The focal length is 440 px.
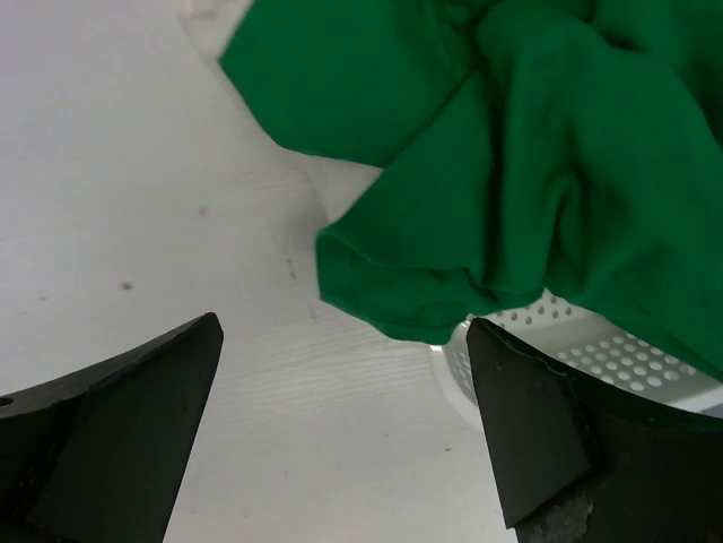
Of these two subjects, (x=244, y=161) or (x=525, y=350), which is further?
(x=244, y=161)

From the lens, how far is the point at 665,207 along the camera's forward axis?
0.647 ft

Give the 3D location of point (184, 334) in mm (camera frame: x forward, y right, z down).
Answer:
(124, -50, 16)

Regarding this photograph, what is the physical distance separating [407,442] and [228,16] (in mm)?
317

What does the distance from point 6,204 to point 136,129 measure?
3.81 inches

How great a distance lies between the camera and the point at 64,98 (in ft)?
0.896

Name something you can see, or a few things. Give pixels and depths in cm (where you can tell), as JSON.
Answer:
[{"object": "white mesh basket", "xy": [599, 356]}, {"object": "green t-shirt", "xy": [542, 147], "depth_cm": 21.6}]

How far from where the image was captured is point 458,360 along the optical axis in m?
0.282

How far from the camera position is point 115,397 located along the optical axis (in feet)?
0.286

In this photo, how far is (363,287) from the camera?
9.06 inches

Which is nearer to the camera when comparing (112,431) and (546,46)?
(112,431)

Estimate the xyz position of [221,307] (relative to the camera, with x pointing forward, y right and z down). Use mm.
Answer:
(309, -98, 20)

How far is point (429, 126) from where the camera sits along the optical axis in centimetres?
20.2

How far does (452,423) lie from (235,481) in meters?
0.173

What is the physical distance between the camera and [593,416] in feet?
0.243

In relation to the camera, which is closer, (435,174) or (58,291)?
(435,174)

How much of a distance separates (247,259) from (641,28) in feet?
0.820

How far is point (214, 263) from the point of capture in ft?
0.993
